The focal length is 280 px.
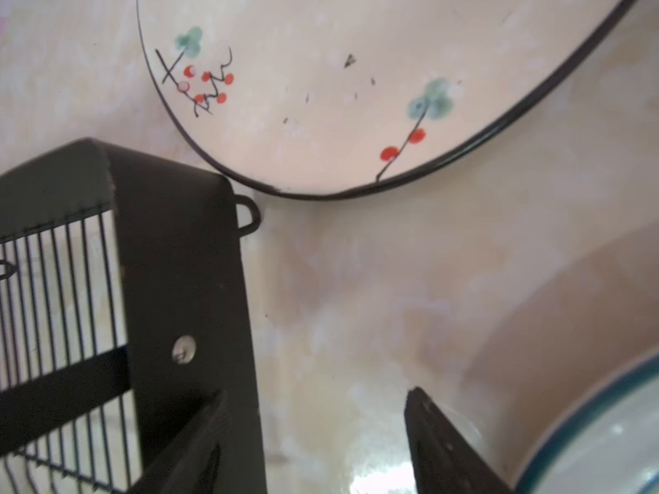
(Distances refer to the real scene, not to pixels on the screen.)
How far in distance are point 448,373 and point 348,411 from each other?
0.046 meters

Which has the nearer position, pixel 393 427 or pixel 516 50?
pixel 516 50

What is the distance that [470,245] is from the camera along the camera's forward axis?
0.103 m

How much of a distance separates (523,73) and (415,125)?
0.030m

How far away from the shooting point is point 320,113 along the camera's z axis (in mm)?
112

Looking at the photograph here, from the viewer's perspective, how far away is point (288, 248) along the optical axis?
13.1 cm

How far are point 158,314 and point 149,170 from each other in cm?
4.0

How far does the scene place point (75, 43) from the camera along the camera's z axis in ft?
0.619

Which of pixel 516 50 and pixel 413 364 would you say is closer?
pixel 516 50

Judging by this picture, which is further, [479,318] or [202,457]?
[479,318]

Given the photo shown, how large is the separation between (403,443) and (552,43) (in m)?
0.136

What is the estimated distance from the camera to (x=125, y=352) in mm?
72

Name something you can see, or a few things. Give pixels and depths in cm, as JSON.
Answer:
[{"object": "dish rack", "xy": [187, 264], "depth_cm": 8.8}]

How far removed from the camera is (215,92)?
12.7 cm

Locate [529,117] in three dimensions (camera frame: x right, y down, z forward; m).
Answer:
(0.066, -0.040, 0.095)

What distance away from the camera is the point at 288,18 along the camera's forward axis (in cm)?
11.7

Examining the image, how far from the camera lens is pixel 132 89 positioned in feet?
0.550

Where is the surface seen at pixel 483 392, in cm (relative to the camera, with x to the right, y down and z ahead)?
(5.6, 5.0, 10.3)
